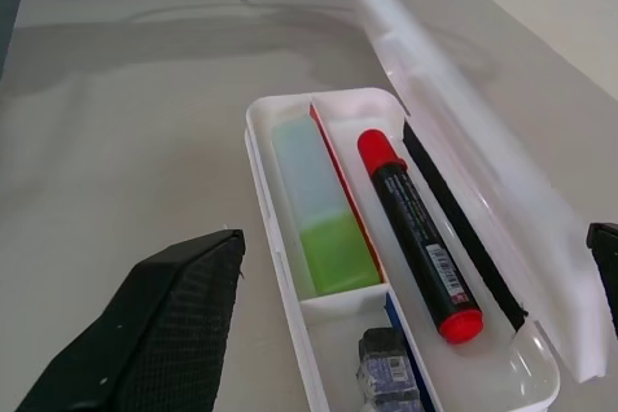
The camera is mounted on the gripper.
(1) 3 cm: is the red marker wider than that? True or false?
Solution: false
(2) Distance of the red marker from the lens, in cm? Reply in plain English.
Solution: The image puts the red marker at a depth of 20.0 cm.
